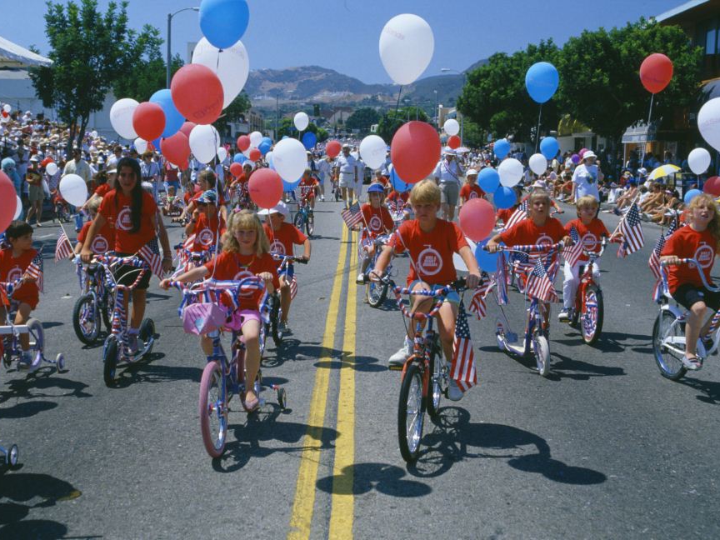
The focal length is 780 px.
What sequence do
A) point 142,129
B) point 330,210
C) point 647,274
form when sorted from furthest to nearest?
point 330,210 → point 647,274 → point 142,129

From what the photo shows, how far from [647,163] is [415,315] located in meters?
30.3

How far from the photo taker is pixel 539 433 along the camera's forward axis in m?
5.92

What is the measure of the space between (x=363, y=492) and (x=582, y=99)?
34.2 meters

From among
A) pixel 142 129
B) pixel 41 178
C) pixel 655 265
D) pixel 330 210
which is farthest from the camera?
pixel 330 210

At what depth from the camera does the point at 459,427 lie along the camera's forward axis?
6071 millimetres

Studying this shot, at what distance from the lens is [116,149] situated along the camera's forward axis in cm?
2396

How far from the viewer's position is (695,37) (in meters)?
42.4

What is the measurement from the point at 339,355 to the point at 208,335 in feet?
9.47

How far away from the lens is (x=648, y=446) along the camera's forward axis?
5682mm

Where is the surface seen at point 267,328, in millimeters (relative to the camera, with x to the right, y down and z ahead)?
(-969, 613, 8155)

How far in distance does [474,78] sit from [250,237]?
74.6 metres

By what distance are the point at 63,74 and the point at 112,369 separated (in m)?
28.3

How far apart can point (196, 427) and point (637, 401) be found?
12.4 ft

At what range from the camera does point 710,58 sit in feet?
130

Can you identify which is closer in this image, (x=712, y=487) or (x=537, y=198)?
(x=712, y=487)

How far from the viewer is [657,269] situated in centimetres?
785

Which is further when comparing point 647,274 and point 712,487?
point 647,274

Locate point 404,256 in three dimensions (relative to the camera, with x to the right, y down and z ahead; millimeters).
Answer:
(906, -279, 15907)

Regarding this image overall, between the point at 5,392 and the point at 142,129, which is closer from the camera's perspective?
the point at 5,392

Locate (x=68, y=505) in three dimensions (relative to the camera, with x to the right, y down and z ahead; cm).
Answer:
(-173, 140, 465)

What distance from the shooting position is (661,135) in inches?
1572

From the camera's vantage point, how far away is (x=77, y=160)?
20133 mm
